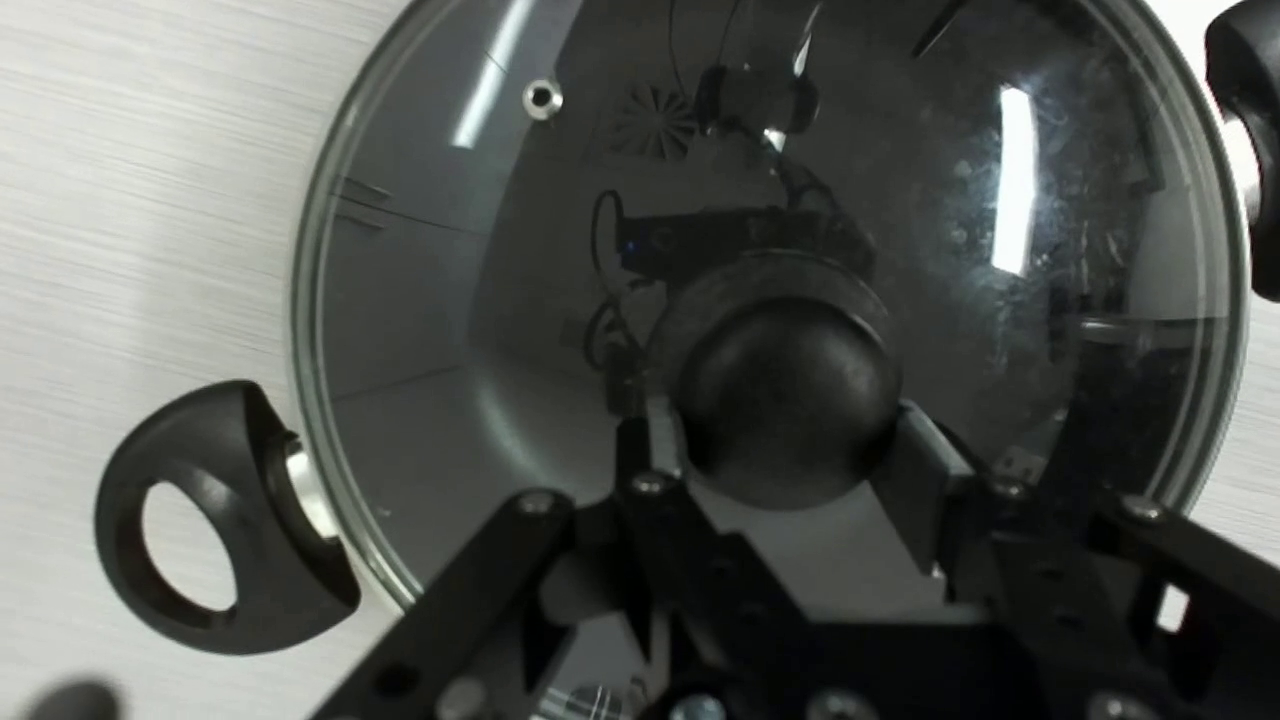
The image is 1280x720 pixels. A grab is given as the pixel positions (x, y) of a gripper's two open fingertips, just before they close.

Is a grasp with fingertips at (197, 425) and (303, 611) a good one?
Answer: No

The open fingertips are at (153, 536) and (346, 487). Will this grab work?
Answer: Yes

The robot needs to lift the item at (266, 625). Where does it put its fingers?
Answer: [[154, 546], [352, 494]]

